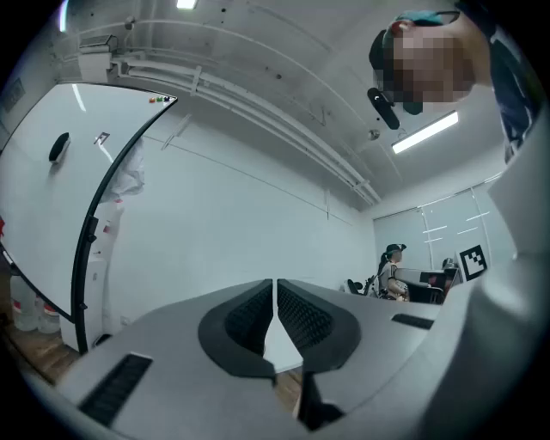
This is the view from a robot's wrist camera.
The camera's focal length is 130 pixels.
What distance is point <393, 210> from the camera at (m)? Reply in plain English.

The estimated depth of point <393, 210> from the camera is 2.183 m.

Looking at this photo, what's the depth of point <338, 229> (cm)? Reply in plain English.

In this image, the depth of point <338, 229> is roughly 217.5 cm.

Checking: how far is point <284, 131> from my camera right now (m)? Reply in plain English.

The z-distance from the camera to point <284, 131> is 1.470 m.

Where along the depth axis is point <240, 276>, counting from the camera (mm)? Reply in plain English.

Point <240, 276> lies at roughly 1178 mm from the camera.

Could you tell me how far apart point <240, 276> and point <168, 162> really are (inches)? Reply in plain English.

The real-world distance between point <240, 276> and point <168, 162> is approximately 54.0 in.

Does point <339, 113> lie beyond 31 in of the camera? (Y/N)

Y.

